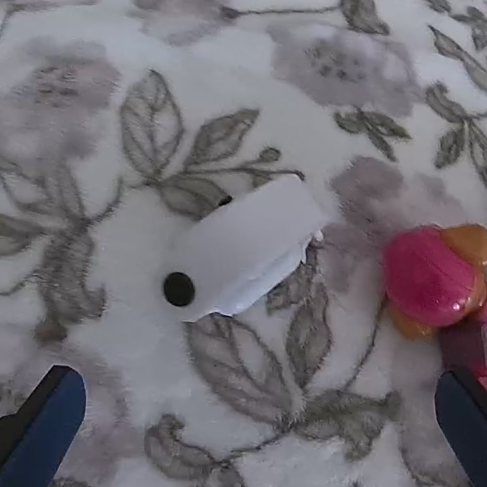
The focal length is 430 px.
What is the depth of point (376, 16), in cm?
20.0
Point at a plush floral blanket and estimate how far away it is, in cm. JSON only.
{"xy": [134, 63], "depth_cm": 16.9}
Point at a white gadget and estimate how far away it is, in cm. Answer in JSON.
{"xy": [242, 252], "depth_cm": 11.3}
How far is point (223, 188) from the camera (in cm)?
16.4
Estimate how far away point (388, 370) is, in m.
0.158
